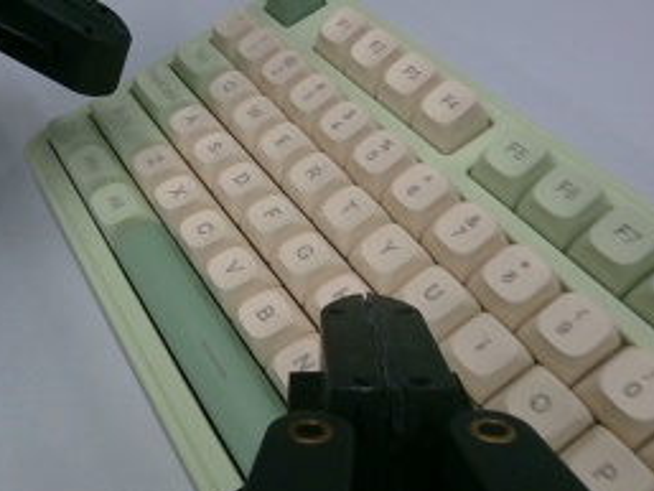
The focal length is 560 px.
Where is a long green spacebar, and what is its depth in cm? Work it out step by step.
Location: (240, 400)
Endpoints: (174, 358), (230, 323)
Apparent size = √((230 − 174)² + (358 − 323)²) = 66 px
True size ≈ 1.8 cm
Distance from the camera = focal length × true size / apparent size = 560 × 1.8 / 66 = 15.3 cm
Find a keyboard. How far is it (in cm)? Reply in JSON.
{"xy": [296, 171], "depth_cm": 17.5}
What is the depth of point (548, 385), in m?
0.127
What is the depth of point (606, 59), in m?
0.225
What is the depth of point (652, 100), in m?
0.210
